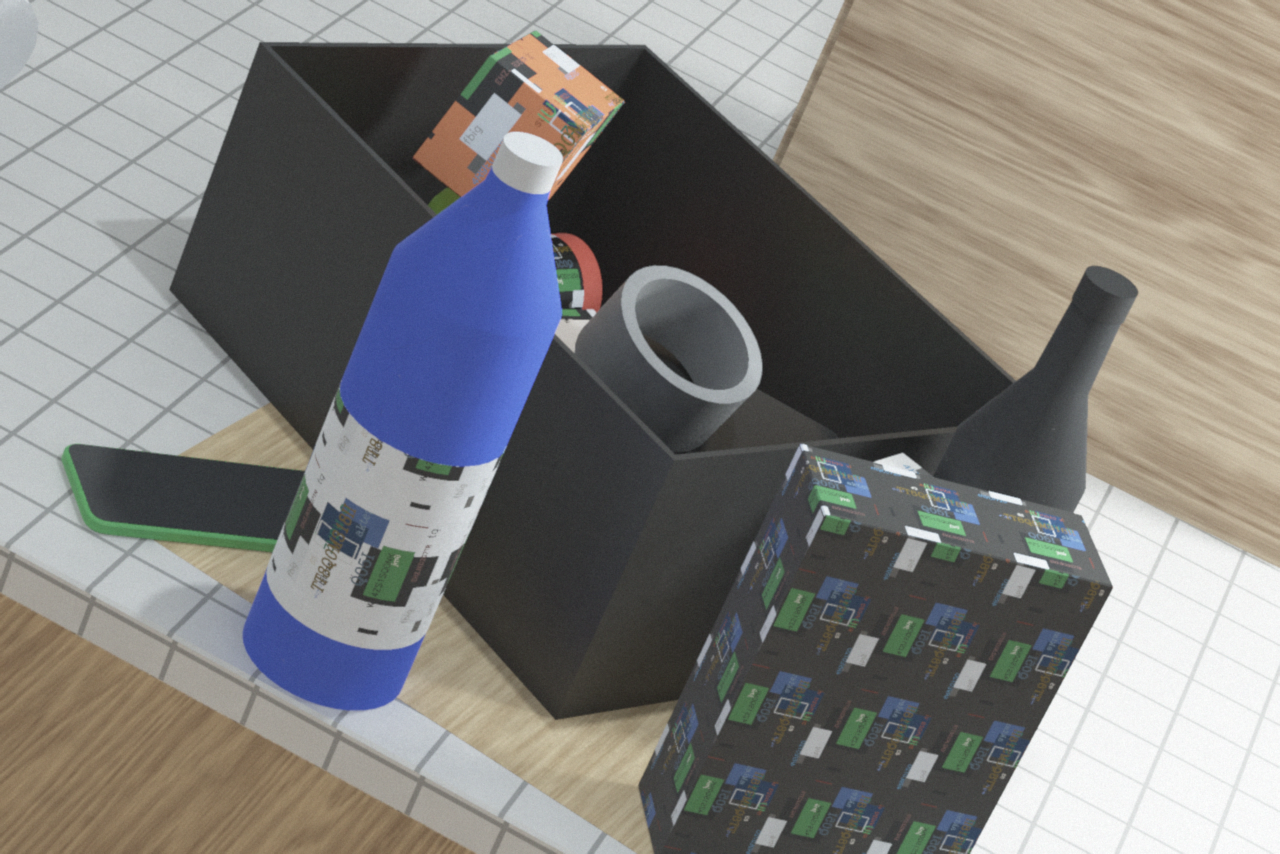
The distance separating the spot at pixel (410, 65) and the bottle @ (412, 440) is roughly 43 cm.
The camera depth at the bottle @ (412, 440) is 176 cm.
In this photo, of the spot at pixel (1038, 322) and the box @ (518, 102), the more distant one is the spot at pixel (1038, 322).
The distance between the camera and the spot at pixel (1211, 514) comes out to 237 cm.
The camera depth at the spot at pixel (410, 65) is 213 cm.
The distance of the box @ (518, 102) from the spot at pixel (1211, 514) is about 61 cm.
